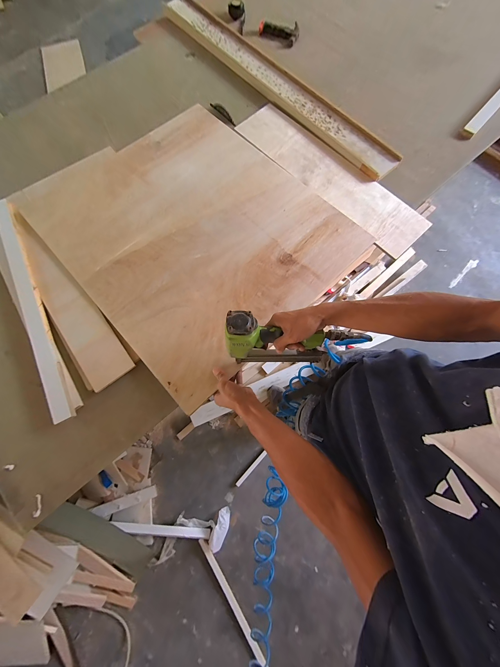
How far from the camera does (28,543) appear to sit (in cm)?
76.4

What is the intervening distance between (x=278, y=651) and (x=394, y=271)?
1974mm

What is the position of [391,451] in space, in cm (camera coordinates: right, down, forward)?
(16.4, 13.6, 26.5)

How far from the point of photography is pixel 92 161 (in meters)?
0.73

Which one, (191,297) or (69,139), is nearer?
(191,297)

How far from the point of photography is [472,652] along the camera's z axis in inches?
5.65

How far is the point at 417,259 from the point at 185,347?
5.232 feet

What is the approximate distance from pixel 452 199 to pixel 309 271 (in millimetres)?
1664

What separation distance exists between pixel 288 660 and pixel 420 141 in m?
2.12

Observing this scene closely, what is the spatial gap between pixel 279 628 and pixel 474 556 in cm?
146.5

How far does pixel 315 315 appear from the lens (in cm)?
41.3

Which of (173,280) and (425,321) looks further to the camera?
(173,280)

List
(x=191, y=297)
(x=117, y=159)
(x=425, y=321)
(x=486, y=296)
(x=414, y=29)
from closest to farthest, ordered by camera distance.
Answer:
(x=425, y=321)
(x=191, y=297)
(x=117, y=159)
(x=414, y=29)
(x=486, y=296)

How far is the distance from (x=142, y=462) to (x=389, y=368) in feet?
4.27

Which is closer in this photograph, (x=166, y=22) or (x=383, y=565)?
(x=383, y=565)

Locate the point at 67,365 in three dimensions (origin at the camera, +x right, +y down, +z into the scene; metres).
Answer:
(-0.456, 0.080, 0.571)

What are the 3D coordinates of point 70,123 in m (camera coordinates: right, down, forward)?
(-0.603, -0.704, 0.768)

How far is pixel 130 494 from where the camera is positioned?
3.725 ft

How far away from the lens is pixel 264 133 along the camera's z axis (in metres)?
0.76

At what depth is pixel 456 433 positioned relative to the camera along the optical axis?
0.21 metres

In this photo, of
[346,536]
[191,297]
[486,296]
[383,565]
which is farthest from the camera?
[486,296]

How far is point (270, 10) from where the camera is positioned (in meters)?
0.88

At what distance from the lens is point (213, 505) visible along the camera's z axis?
1.18m
